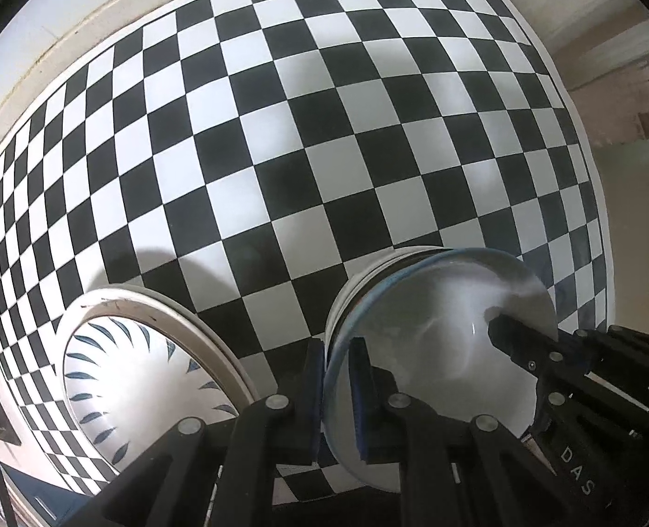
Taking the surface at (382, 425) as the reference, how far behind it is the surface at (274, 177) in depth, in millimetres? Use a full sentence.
The depth gap between the surface at (382, 425) and the farther surface at (274, 177) is 128 mm.
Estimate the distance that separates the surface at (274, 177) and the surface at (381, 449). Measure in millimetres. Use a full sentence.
The surface at (274, 177) and the surface at (381, 449) sit about 184 mm from each other.
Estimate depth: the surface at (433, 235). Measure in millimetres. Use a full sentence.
The surface at (433, 235) appears at a camera distance of 207 mm.
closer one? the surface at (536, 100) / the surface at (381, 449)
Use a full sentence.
From the camera's viewpoint, the closer of the surface at (536, 100) and the surface at (381, 449) is the surface at (381, 449).
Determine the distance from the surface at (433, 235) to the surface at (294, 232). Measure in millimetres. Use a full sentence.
The surface at (433, 235) and the surface at (294, 232) are 105 mm apart.
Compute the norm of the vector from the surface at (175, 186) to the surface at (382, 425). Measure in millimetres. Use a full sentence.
A straight line from the surface at (175, 186) to the surface at (382, 425) would be 210 mm long.
